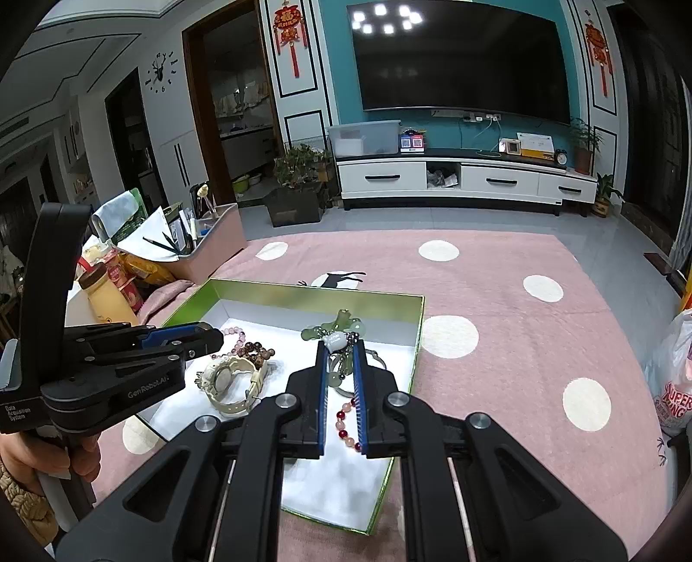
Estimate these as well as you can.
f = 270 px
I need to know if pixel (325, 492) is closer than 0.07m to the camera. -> No
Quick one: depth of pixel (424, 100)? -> Around 1511mm
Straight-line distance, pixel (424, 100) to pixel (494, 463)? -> Around 2049mm
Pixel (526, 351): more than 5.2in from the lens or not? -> Yes
